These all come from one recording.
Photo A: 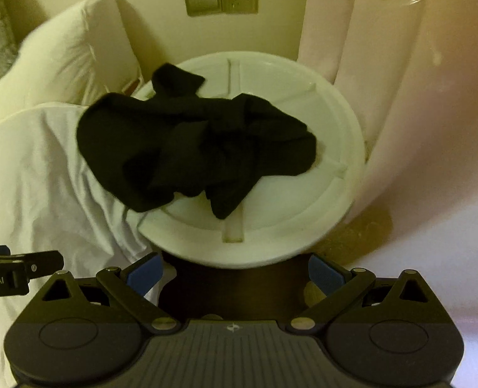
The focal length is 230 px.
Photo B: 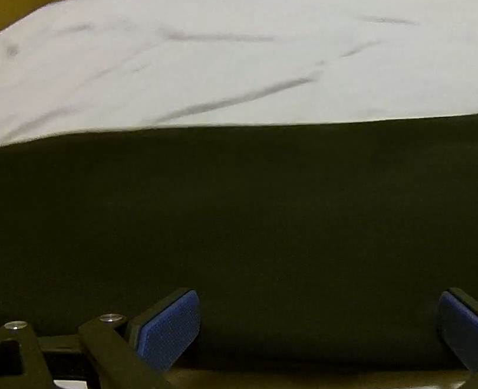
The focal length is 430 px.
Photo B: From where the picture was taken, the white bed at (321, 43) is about 59.7 centimeters away.
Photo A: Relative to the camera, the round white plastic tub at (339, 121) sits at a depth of 44.4 centimeters.
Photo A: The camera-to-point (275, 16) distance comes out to 51.5 centimeters.
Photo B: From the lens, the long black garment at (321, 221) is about 21.6 centimeters away.
